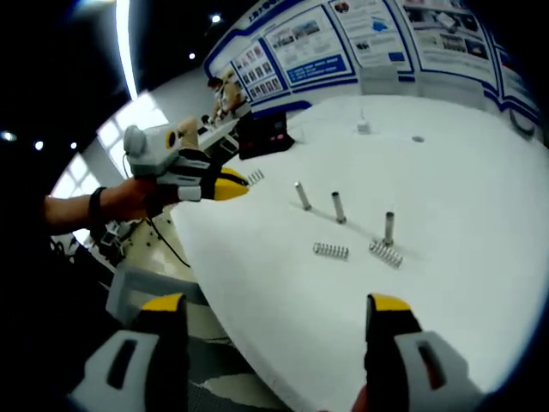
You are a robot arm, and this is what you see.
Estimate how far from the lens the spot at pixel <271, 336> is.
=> about 0.19 meters
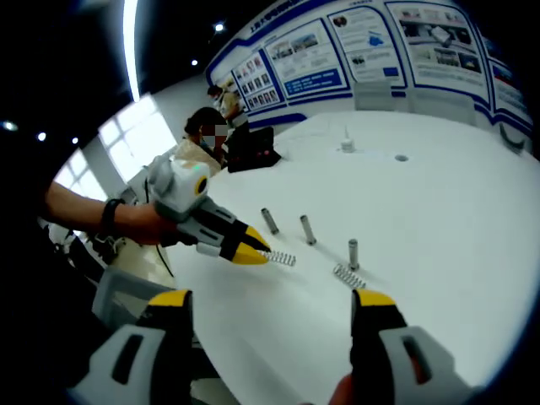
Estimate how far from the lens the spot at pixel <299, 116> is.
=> about 2.60 meters
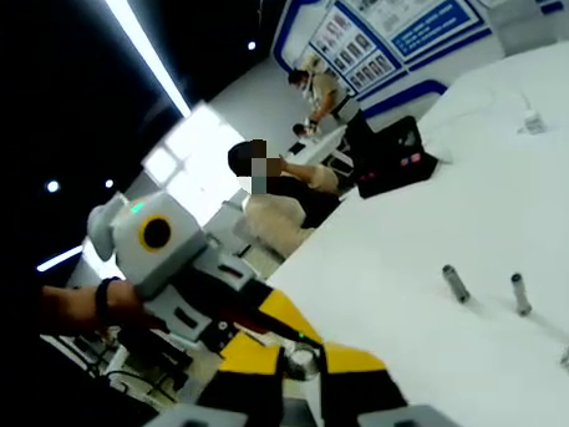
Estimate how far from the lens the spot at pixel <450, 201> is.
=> about 0.38 meters
